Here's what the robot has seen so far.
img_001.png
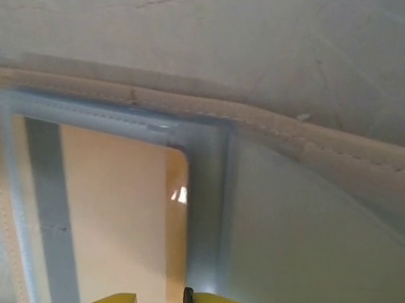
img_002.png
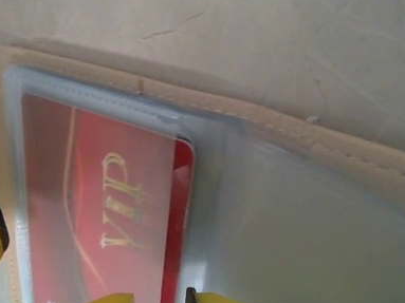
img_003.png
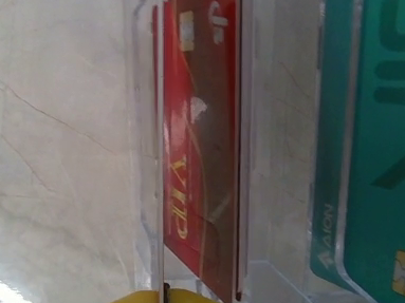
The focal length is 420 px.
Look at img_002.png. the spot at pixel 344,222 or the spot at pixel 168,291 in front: The spot at pixel 344,222.
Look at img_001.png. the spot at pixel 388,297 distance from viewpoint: 89 mm.
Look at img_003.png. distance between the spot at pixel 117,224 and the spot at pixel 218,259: 56 mm.
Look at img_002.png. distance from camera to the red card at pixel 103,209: 119 mm.
